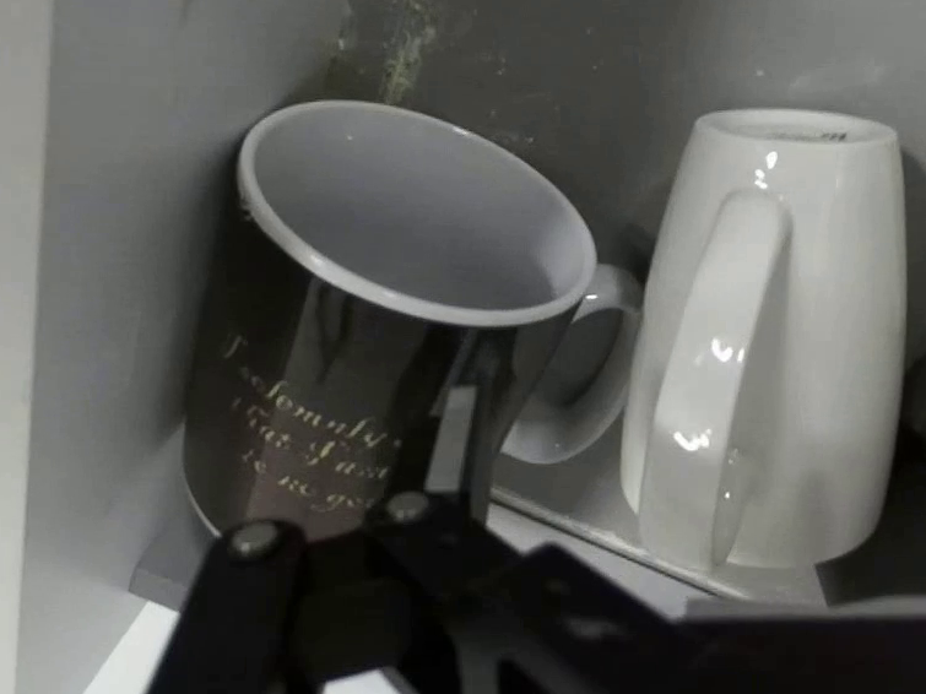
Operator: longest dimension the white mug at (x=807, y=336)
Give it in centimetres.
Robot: 11.3 centimetres
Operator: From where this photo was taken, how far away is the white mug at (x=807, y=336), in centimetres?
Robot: 18.6 centimetres
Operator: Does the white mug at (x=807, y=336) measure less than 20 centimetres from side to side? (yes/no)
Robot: yes
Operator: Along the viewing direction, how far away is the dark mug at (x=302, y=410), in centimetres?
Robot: 18.8 centimetres
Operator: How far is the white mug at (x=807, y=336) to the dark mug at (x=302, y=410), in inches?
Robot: 4.5 inches
